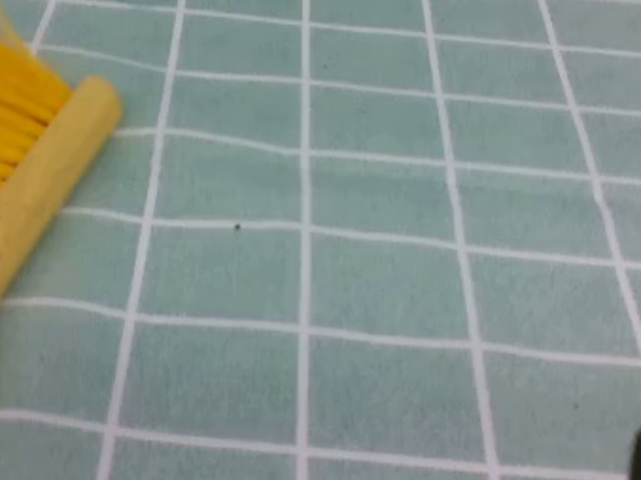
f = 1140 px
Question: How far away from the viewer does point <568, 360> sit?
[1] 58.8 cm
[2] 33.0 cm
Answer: 2

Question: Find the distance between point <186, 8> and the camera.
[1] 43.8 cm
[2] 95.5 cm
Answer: 1

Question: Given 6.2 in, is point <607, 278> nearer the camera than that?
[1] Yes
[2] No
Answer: 2

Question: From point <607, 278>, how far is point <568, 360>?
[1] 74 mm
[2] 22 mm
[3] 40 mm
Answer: 3

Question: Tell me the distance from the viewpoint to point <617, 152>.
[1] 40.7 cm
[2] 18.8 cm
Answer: 1

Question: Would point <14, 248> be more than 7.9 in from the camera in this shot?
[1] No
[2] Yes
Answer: 2

